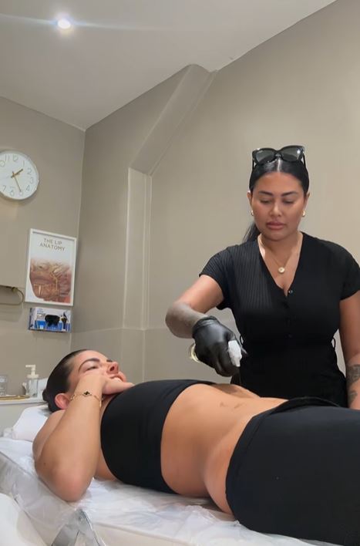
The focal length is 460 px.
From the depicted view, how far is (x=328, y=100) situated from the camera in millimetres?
1718

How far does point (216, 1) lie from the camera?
1787 millimetres

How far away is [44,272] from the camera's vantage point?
2445 millimetres

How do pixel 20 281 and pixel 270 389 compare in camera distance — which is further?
pixel 20 281

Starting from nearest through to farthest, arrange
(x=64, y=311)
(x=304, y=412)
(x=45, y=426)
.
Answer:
(x=304, y=412) → (x=45, y=426) → (x=64, y=311)

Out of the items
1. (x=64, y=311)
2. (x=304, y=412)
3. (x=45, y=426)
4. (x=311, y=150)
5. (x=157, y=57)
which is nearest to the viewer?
(x=304, y=412)

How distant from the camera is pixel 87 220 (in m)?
2.62

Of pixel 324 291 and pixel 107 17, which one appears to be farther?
pixel 107 17

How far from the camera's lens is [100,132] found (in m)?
2.65

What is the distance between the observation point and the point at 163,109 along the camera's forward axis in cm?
226

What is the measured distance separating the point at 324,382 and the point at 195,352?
35 centimetres

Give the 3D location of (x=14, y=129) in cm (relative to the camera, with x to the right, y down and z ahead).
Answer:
(-89, -77, 247)

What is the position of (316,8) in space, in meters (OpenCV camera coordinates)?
(0.54, -1.04, 1.81)

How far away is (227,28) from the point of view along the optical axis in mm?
1924

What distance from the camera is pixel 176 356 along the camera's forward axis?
2062 mm

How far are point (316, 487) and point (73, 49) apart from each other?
2050mm

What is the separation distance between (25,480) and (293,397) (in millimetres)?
660

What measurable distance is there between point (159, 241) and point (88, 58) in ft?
2.99

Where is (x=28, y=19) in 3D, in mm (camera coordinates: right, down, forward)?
(-628, -1053, 1912)

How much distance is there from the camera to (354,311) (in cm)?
120

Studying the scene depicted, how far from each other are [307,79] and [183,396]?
1412 mm

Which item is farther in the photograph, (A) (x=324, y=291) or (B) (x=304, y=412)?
(A) (x=324, y=291)

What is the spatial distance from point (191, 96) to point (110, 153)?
1.85 feet
